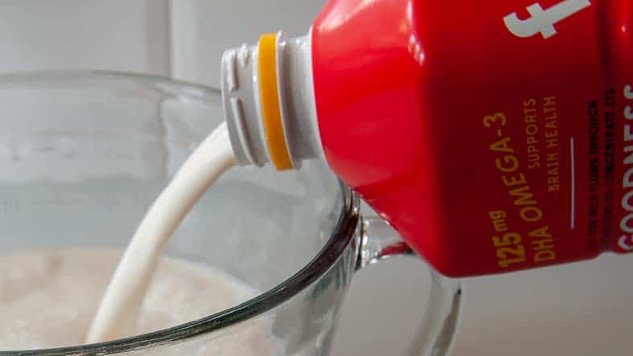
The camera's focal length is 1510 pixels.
I'd like the real length of the yellow cap ring, please.
[A] 6 cm [B] 4 cm
[B]
